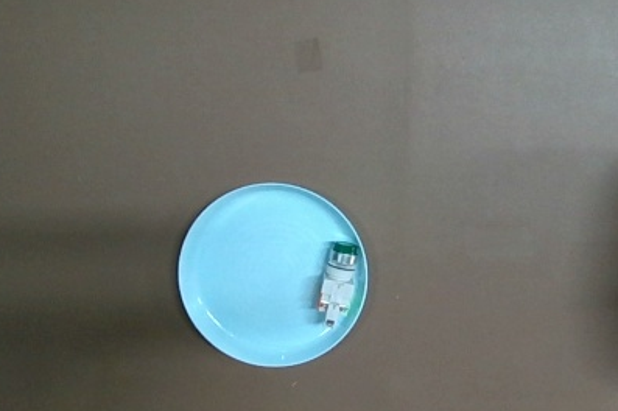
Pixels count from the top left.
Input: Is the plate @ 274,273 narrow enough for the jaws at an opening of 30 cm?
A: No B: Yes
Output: B
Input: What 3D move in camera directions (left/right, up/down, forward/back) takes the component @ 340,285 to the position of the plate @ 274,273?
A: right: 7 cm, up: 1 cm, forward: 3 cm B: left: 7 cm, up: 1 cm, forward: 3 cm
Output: B
